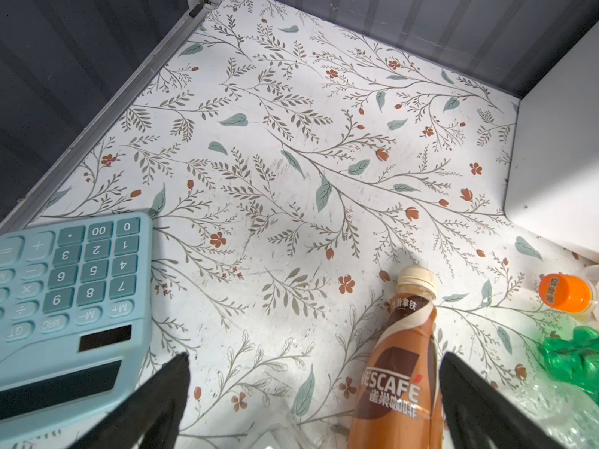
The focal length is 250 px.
### How much reach is still needed along the approach axis to get level with the calculator seen at [54, 340]?
a: 12.0cm
b: 3.4cm
c: 6.4cm
c

### Which way, up or down in the wrist camera picture, should the jaws move so they point straight at the brown bottle seen at [396, 417]?
a: down
b: up
a

### Which way to the brown bottle seen at [396, 417] from the tool tip, left or right?
a: right
b: left
a

### How far left or right of the fingertips is the calculator seen at [54, 340]?
a: right 17.8cm
b: left 17.8cm
b

